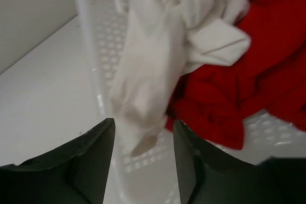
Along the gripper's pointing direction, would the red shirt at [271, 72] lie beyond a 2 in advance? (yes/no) Yes.
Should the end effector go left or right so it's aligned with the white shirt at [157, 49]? Right.
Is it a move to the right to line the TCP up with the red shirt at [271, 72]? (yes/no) Yes.
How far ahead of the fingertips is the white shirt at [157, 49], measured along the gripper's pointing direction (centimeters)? Approximately 11.4 cm.
